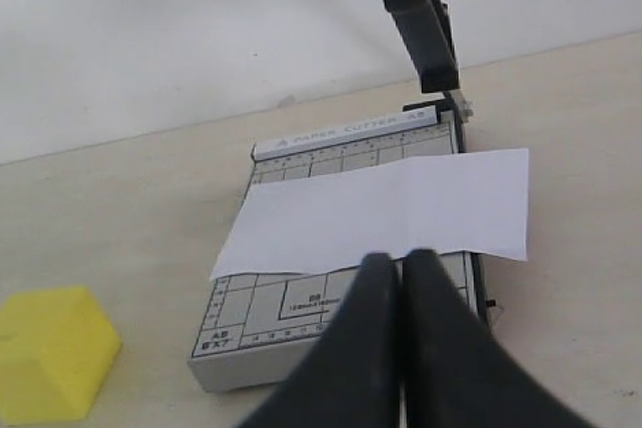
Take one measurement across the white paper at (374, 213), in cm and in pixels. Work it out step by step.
Real span ≈ 21.7 cm
Endpoints: (235, 223), (527, 203)
Span in the image = √((527 − 235)² + (223 − 203)²) = 293 px
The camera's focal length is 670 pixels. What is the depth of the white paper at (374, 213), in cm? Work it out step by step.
Distance from the camera = focal length × real span ÷ span in the image = 670 × 21.7 ÷ 293 = 49.6 cm
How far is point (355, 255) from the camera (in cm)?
44.5
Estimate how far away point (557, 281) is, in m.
0.431
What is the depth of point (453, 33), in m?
0.672
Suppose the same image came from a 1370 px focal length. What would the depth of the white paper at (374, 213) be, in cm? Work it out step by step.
Distance from the camera = focal length × real span ÷ span in the image = 1370 × 21.7 ÷ 293 = 101.5 cm
